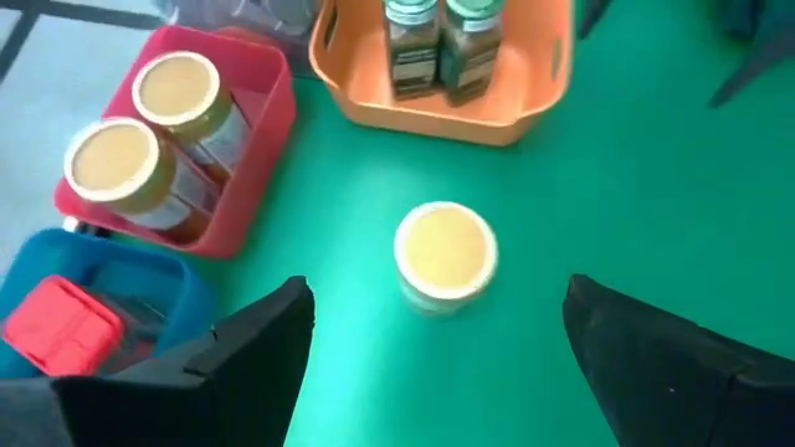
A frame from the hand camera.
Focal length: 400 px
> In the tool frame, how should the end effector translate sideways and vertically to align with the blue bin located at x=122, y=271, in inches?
Aligning the claw with the blue bin located at x=122, y=271 in gripper coordinates takes 10.0in left and 3.9in down.
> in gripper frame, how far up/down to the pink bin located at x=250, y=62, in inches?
The up/down offset of the pink bin located at x=250, y=62 from the tool axis, in the tool frame, is 2.8in up.
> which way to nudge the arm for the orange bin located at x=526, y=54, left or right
For the orange bin located at x=526, y=54, it's right.
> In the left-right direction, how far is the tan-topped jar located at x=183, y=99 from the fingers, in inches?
6.3in left to line up with the tan-topped jar located at x=183, y=99.
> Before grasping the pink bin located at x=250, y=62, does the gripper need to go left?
Yes.
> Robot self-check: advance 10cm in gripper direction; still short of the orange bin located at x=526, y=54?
Yes.
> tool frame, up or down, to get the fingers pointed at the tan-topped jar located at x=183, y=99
In the gripper's own frame, pointing straight at the tan-topped jar located at x=183, y=99 requires the gripper to move up.
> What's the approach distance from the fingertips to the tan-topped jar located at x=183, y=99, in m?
The tan-topped jar located at x=183, y=99: 0.188m.
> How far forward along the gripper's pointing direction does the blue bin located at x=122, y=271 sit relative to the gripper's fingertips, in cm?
Something like 21.6cm.
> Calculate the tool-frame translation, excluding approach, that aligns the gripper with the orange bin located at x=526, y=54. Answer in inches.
The in-plane displacement from the gripper axis to the orange bin located at x=526, y=54 amounts to 4.5in right and 3.2in up.
